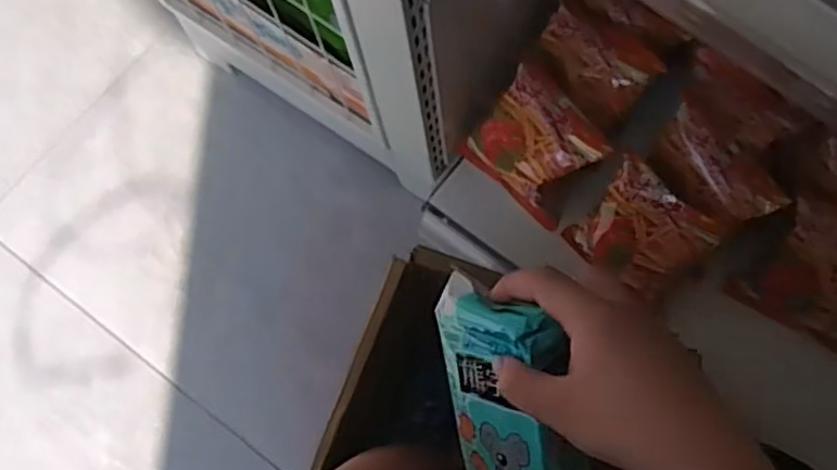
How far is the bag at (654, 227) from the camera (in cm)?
72.5
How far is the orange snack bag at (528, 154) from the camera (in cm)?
75.1
